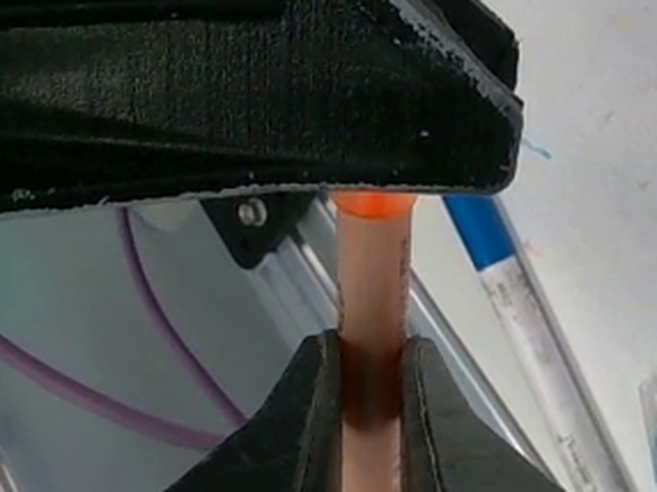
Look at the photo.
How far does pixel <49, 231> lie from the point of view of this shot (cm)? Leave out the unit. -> 60.0
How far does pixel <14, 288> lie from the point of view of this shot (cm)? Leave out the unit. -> 67.0
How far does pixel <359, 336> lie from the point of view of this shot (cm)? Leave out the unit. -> 13.4
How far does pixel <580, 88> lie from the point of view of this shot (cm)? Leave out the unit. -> 28.5
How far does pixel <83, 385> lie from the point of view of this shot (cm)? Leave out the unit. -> 61.8
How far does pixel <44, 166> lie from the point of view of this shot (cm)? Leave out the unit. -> 10.5
